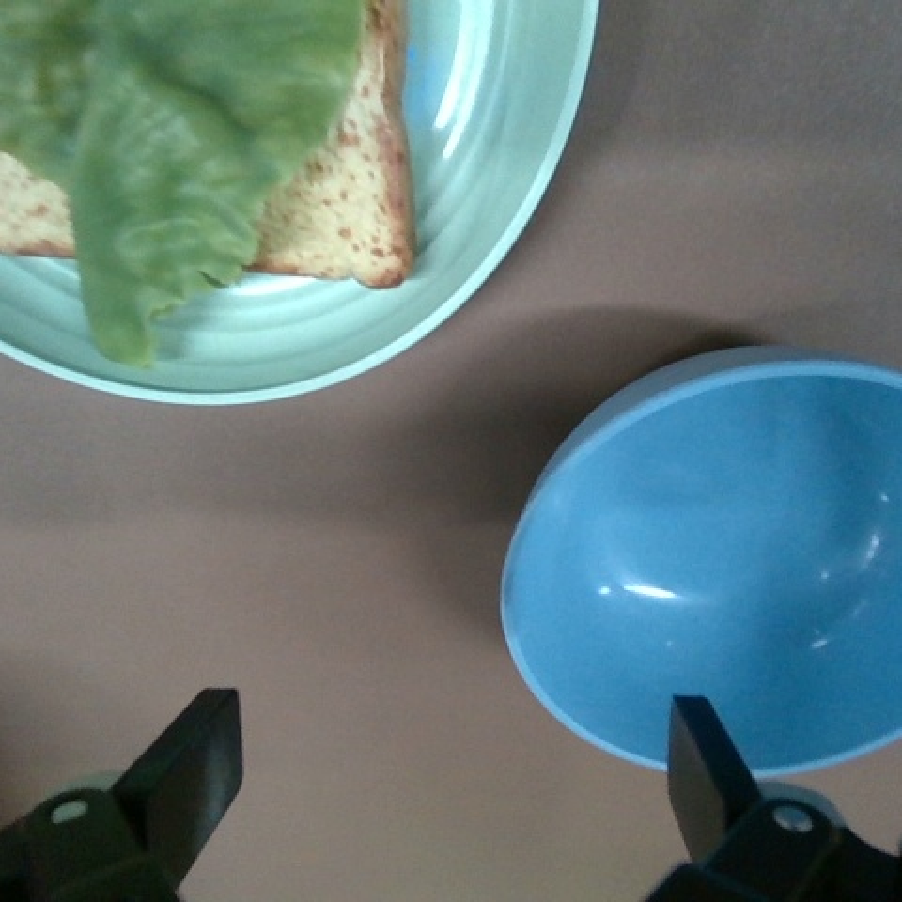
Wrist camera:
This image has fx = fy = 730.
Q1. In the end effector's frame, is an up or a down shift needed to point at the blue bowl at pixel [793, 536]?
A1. up

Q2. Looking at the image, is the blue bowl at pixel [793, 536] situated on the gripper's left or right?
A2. right

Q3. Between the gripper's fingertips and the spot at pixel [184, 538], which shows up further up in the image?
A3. the spot at pixel [184, 538]

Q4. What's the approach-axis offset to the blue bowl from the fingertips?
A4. 0.077 metres

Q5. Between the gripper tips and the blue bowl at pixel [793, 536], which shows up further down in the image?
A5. the gripper tips

